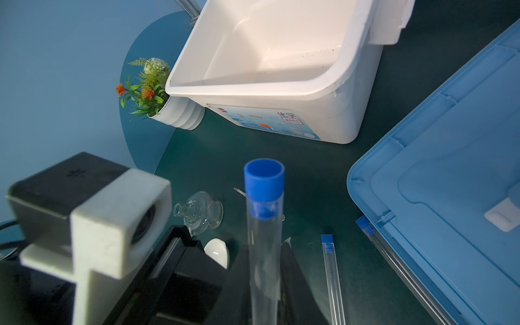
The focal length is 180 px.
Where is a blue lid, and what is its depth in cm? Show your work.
Pixel: (259, 186)
Edges: (244, 180), (284, 180)
Span in the image = 284 - 244 = 40 px
Actual span ≈ 1.6 cm
Depth = focal length * actual span / span in the image = 180 * 1.6 / 40 = 7.2 cm
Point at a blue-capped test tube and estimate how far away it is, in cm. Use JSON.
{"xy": [260, 209], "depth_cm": 7.3}
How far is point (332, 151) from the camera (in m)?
0.294
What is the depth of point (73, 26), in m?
0.460
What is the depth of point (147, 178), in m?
0.082
